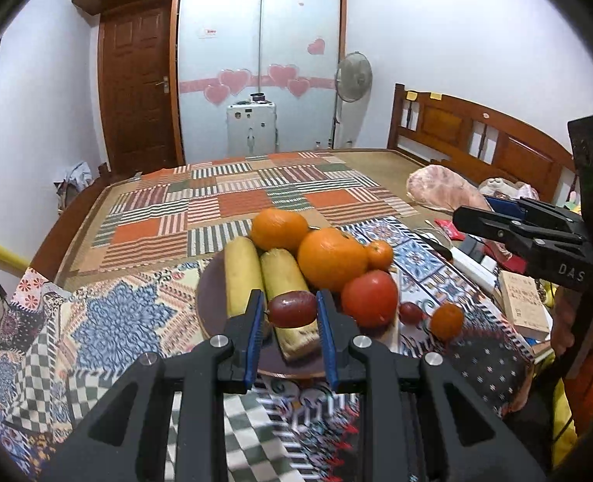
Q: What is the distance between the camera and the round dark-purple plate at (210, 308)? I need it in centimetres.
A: 20.2
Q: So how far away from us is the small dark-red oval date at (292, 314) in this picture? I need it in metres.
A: 0.111
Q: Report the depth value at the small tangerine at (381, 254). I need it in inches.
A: 9.0
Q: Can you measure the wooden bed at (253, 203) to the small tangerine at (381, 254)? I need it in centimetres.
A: 63.3
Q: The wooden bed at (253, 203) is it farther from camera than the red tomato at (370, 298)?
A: yes
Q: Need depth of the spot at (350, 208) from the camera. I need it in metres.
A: 0.802
